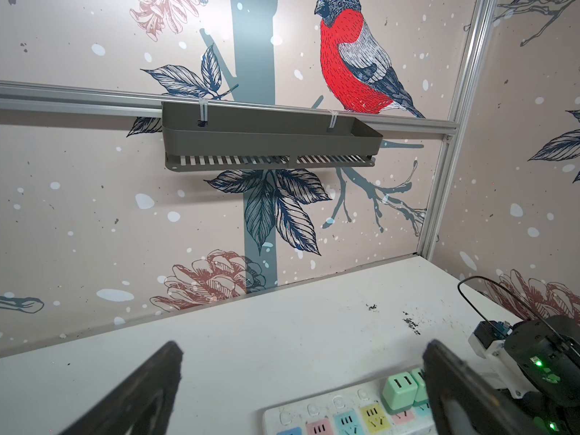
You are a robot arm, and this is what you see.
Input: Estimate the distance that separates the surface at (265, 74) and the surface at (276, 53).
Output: About 4.5 cm apart.
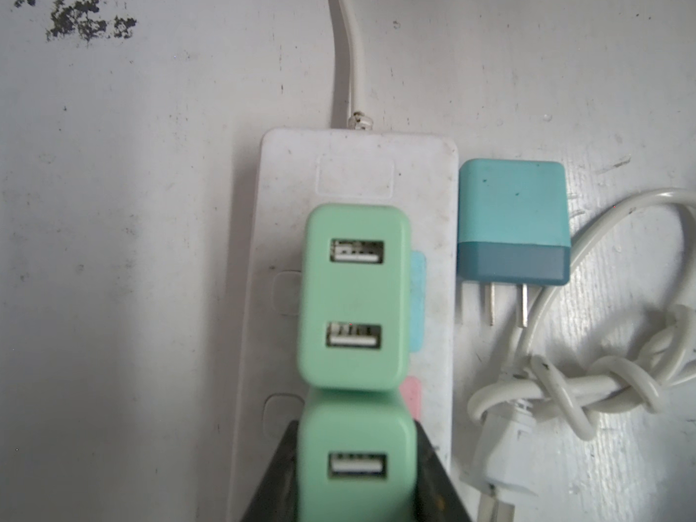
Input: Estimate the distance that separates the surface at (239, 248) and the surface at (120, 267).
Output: About 5.8 cm apart.
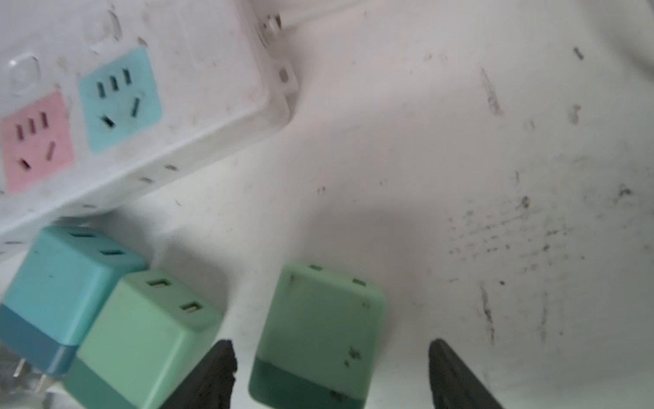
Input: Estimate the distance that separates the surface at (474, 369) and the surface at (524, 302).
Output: About 3.1 cm apart.
